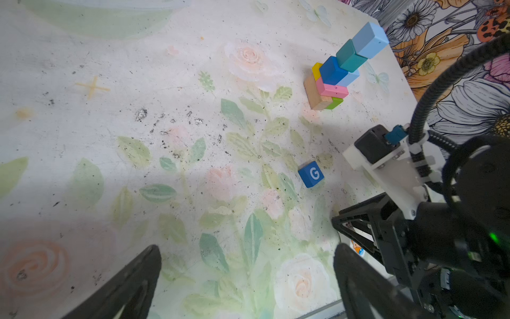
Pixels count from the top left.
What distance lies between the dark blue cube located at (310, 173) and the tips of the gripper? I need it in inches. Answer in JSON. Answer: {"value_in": 8.2}
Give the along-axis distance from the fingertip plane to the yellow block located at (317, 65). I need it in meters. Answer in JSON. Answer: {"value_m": 0.304}
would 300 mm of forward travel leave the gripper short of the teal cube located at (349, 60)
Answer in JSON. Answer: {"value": false}
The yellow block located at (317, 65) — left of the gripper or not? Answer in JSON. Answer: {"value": false}
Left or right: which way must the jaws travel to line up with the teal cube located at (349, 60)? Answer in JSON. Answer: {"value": "right"}
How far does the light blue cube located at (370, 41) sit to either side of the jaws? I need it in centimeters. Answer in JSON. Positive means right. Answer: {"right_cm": 17.8}
